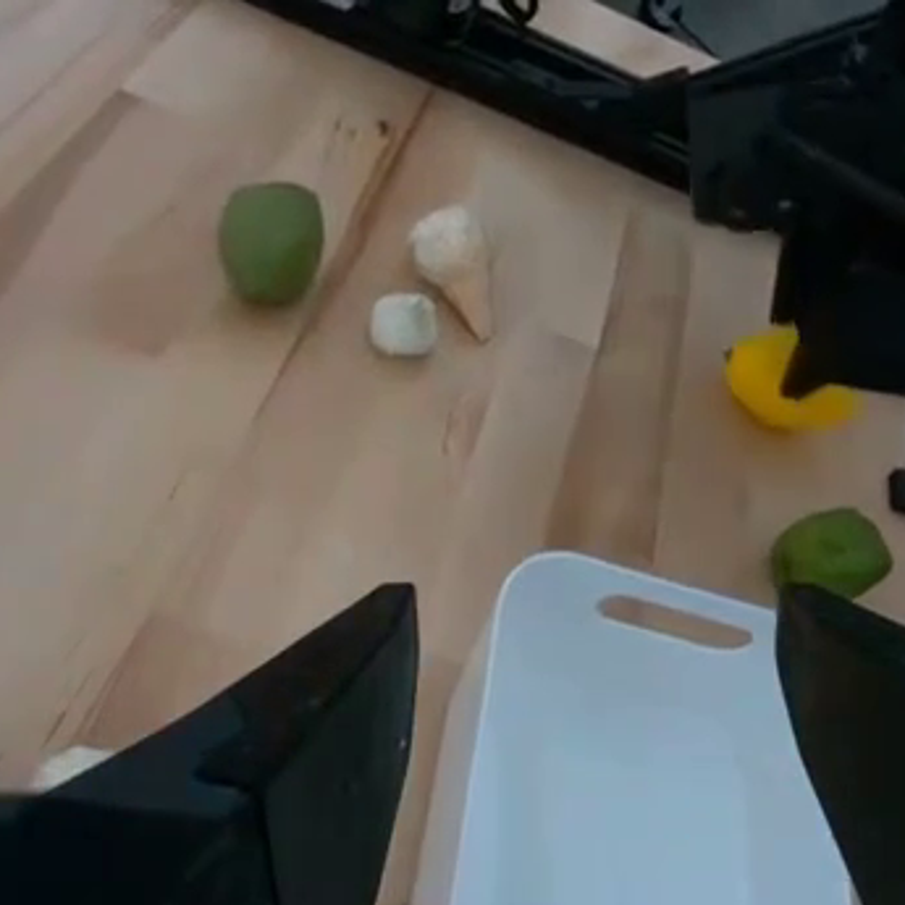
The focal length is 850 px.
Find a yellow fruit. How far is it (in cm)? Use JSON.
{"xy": [759, 358], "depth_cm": 44.0}
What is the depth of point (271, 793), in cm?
6.1
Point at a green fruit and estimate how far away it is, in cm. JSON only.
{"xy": [274, 213], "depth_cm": 36.7}
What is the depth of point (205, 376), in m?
0.360
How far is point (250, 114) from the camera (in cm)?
45.3
